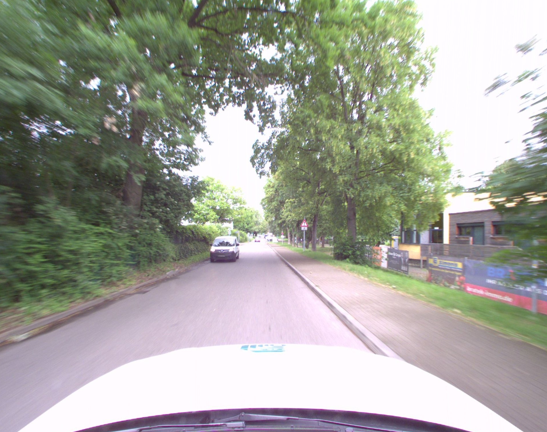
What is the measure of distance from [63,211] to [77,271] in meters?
1.48

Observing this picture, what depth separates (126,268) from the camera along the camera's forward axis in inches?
351

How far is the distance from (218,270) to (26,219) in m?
8.78

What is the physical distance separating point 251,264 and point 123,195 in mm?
8230

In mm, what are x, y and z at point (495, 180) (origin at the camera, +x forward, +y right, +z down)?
(4534, 3382, -519)

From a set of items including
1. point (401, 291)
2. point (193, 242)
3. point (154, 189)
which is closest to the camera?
point (401, 291)

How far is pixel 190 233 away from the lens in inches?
754

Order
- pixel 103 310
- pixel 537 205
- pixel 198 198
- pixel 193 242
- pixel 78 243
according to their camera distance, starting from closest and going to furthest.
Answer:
pixel 537 205 < pixel 103 310 < pixel 78 243 < pixel 198 198 < pixel 193 242

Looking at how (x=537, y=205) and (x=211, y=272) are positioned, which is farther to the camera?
(x=211, y=272)

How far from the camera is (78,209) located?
7446mm

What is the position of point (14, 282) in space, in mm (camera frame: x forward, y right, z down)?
(5181, -5175, 1310)

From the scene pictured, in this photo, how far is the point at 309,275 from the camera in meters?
10.4

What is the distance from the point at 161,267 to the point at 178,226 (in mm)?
2818

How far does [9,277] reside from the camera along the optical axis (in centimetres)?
502

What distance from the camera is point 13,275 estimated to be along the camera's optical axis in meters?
5.29

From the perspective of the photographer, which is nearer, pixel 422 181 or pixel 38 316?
pixel 38 316

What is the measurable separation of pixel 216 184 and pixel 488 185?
52.3 meters

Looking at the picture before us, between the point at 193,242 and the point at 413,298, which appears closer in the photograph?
the point at 413,298

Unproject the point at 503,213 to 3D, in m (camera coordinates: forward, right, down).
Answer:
(4.78, 3.72, -0.02)

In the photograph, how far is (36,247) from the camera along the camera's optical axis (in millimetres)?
5600

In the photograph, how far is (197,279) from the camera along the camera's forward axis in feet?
35.0

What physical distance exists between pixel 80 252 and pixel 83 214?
1.61 metres

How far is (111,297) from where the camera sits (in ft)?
22.7
